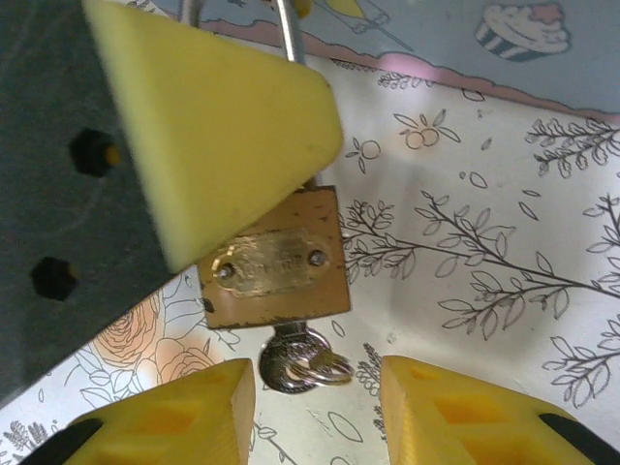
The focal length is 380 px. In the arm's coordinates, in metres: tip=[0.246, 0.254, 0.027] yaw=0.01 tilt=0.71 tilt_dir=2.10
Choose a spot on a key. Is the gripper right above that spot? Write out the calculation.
Key: pixel (291, 361)
Where the gripper would land: (317, 376)
Gap right in the picture ≈ -0.002 m
Gap up in the picture ≈ 0.005 m
Picture right, in the arm's axes = (cos(yaw), sin(yaw)) = (cos(0.01), sin(0.01)) = (1.000, 0.010)
Picture up, in the arm's axes = (-sin(yaw), cos(yaw)) = (-0.010, 1.000)
Move = gap right × picture right + gap up × picture up = -0.002 × (1.000, 0.010) + 0.005 × (-0.010, 1.000) = (-0.002, 0.005) m
Goal = tip + move = (0.246, 0.254) + (-0.002, 0.005) = (0.244, 0.259) m
Distance to move = √((-0.002)² + 0.005²) = 0.005 m
Lined up (within 0.02 m)? 0.005 < 0.02, so yes
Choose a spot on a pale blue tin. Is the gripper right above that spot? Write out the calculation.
Pale blue tin: pixel (436, 33)
Where the gripper would land: (317, 376)
Gap right in the picture ≈ 0.033 m
Gap up in the picture ≈ 0.093 m
Picture right, in the arm's axes = (cos(yaw), sin(yaw)) = (cos(0.01), sin(0.01)) = (1.000, 0.010)
Picture up, in the arm's axes = (-sin(yaw), cos(yaw)) = (-0.010, 1.000)
Move = gap right × picture right + gap up × picture up = 0.033 × (1.000, 0.010) + 0.093 × (-0.010, 1.000) = (0.032, 0.093) m
Goal = tip + move = (0.246, 0.254) + (0.032, 0.093) = (0.278, 0.347) m
Distance to move = √(0.032² + 0.093²) = 0.098 m
Lined up (within 0.02 m)? 0.098 ≥ 0.02, so no
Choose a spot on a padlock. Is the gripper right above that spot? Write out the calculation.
Padlock: pixel (277, 257)
Where the gripper would land: (317, 376)
Gap right in the picture ≈ 0.003 m
Gap up in the picture ≈ 0.027 m
Picture right, in the arm's axes = (cos(yaw), sin(yaw)) = (cos(0.01), sin(0.01)) = (1.000, 0.010)
Picture up, in the arm's axes = (-sin(yaw), cos(yaw)) = (-0.010, 1.000)
Move = gap right × picture right + gap up × picture up = 0.003 × (1.000, 0.010) + 0.027 × (-0.010, 1.000) = (0.003, 0.027) m
Goal = tip + move = (0.246, 0.254) + (0.003, 0.027) = (0.249, 0.281) m
Distance to move = √(0.003² + 0.027²) = 0.027 m
Lined up (within 0.02 m)? 0.027 ≥ 0.02, so no
